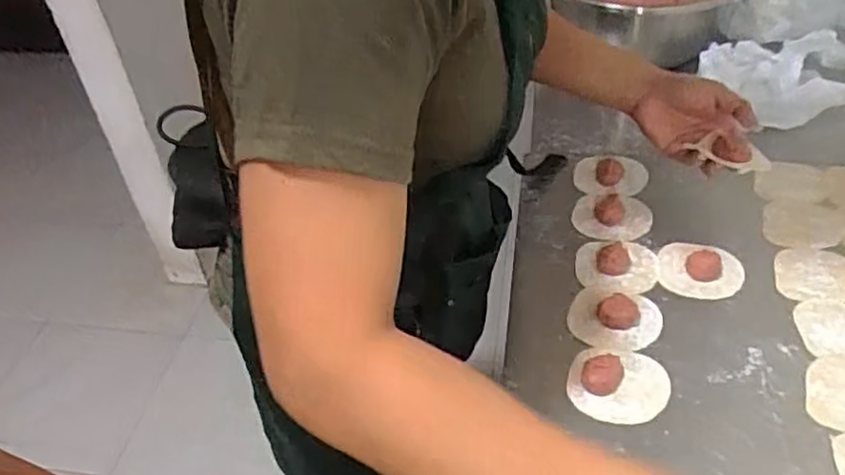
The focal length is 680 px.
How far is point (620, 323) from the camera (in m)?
0.641
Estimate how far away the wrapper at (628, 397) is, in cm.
59.5
